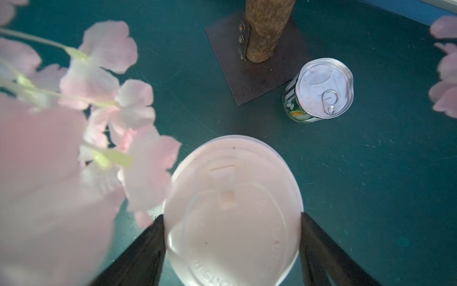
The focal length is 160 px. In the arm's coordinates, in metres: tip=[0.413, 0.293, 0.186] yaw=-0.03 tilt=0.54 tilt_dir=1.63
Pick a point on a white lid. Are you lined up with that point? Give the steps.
White lid: at (232, 210)
Spot straight below the gripper: (228, 229)
Error right in the image: about 0.003 m
Error up in the image: about 0.014 m
Image right, in the arm's axes = (cos(yaw), sin(yaw)) = (cos(-0.03), sin(-0.03)) = (1.000, -0.030)
Image up, in the arm's axes = (-sin(yaw), cos(yaw)) = (0.030, 1.000)
Move = error right * image right + error up * image up = 0.003 * (1.000, -0.030) + 0.014 * (0.030, 1.000) = (0.003, 0.014) m
Target = tip + move = (0.413, 0.293) + (0.003, 0.014) = (0.416, 0.307) m
Distance to move = sqrt(0.003^2 + 0.014^2) = 0.014 m
Lined up (within 0.02 m)? 0.014 < 0.02, so yes
